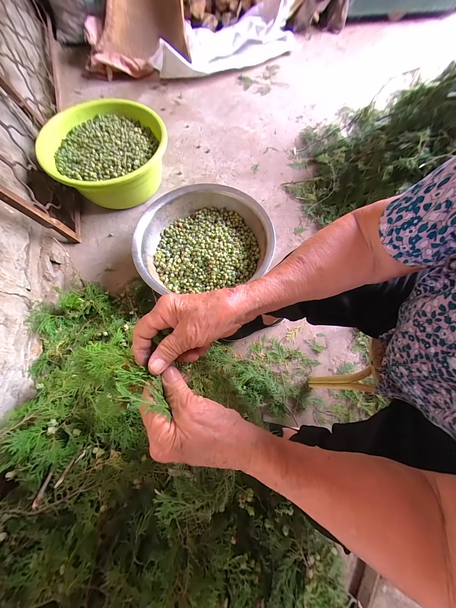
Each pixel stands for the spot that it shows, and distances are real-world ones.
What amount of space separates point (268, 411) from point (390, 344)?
1.439 ft

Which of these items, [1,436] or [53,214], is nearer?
[1,436]

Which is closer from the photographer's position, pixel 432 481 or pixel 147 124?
pixel 432 481

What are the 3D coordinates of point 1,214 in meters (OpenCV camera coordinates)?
(-0.678, -0.267, 0.638)

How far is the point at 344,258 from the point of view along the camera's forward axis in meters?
0.245

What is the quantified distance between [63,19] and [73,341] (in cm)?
170.9

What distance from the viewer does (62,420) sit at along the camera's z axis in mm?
453

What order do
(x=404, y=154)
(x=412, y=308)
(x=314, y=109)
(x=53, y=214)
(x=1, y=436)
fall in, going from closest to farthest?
(x=412, y=308), (x=1, y=436), (x=404, y=154), (x=53, y=214), (x=314, y=109)

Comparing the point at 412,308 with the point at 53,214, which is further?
the point at 53,214

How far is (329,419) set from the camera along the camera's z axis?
63.3cm

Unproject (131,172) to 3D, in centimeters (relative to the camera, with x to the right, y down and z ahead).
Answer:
(-33.5, -45.8, 74.0)

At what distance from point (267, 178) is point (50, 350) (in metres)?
1.038

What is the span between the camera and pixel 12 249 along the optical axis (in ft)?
2.104

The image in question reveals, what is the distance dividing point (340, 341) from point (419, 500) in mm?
567

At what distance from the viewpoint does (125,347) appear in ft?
1.950

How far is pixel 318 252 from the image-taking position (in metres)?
0.247

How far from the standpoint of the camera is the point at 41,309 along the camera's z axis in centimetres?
68.2

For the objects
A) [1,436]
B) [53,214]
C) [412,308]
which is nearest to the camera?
[412,308]

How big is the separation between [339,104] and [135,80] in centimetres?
124.8

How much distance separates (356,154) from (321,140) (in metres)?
0.225

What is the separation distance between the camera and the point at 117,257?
32.16 inches

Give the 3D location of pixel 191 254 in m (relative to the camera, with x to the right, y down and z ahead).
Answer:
(-0.124, -0.168, 0.716)

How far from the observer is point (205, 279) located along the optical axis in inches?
27.69
